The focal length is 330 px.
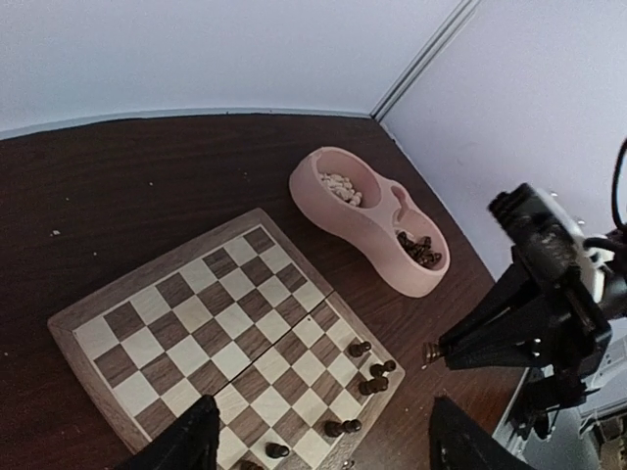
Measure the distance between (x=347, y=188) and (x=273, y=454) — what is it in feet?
1.38

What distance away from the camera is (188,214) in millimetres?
386

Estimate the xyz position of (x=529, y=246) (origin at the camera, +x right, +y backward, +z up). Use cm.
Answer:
(9.2, -12.7, -0.1)

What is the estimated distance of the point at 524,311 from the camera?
0.18 meters

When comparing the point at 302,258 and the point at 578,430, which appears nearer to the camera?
the point at 302,258

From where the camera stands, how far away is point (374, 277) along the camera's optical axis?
49.5 cm

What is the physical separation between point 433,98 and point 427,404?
0.71m

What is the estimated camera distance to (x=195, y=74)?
1.496 feet

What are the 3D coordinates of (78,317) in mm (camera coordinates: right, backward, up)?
(-220, -237, -66)

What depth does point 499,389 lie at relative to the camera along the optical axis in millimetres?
504

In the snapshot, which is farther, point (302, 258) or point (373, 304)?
point (373, 304)

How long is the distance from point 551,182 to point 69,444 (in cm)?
89.5

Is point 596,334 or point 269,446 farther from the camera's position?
point 269,446

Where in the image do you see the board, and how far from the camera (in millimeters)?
(197,313), 303 millimeters

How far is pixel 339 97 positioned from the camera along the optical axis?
0.73m

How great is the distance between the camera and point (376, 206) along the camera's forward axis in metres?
0.51

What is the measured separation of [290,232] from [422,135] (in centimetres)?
53.8

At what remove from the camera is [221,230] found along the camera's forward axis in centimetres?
37.1
